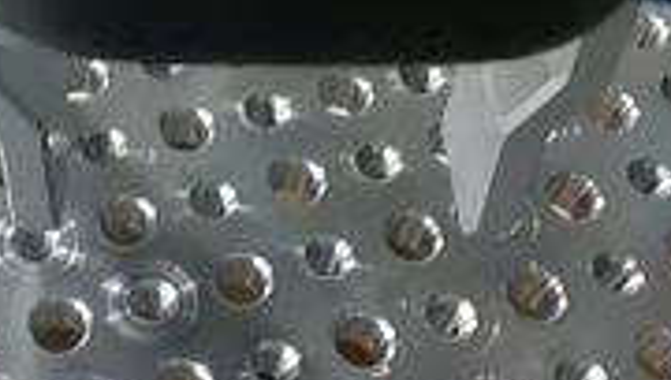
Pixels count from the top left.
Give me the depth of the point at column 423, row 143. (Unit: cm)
19.0
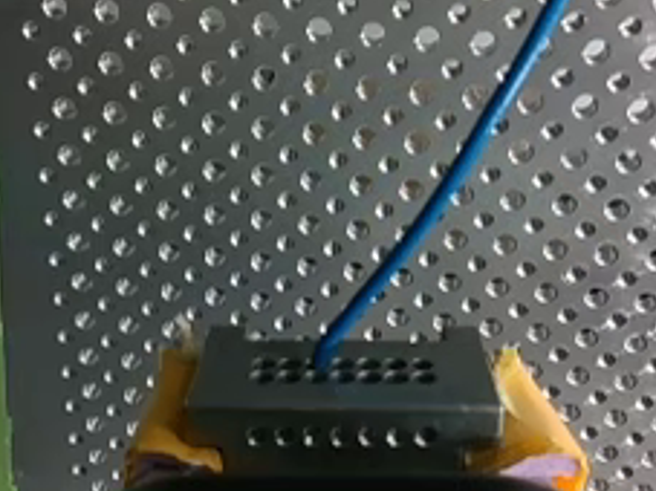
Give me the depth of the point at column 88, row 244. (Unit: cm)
37.5
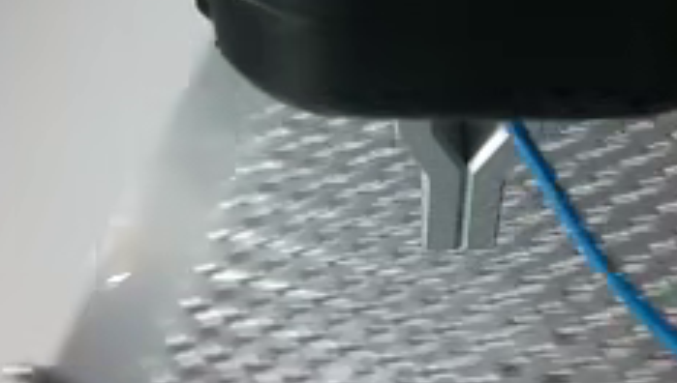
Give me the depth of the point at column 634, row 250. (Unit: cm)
38.1
